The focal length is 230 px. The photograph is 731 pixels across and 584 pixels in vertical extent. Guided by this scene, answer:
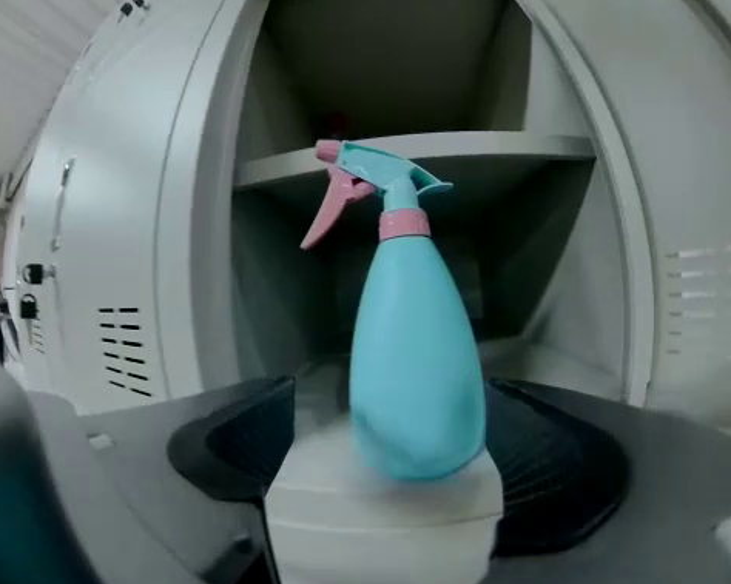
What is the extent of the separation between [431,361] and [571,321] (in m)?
0.195

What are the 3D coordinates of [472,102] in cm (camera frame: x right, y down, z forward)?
(19.8, -35.3, 32.3)

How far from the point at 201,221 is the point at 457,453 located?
186 mm

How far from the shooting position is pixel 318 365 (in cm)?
30.7

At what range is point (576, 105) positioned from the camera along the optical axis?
117 millimetres

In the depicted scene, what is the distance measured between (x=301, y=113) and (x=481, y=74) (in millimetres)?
310

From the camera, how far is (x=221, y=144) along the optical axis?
120 millimetres

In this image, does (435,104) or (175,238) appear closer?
(175,238)

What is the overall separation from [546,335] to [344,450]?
25.6cm

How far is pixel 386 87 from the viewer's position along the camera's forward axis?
29.6 centimetres

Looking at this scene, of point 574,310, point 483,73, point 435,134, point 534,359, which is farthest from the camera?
point 483,73

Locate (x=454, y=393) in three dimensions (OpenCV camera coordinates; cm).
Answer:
(4.3, 5.1, 10.7)

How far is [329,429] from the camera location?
161 mm

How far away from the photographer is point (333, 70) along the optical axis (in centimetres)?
25.2

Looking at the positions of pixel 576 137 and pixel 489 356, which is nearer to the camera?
pixel 576 137

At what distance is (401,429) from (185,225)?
0.155 m

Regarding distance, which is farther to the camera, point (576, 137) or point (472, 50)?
point (472, 50)

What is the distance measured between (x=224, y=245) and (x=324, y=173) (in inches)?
3.33

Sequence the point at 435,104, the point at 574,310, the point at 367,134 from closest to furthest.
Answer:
the point at 574,310, the point at 435,104, the point at 367,134

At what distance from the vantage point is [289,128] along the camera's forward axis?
27.0 cm

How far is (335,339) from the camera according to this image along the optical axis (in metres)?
0.445

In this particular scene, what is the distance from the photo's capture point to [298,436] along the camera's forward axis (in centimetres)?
15.3

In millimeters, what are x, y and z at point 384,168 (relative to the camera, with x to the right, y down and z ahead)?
(11, -76, 130)
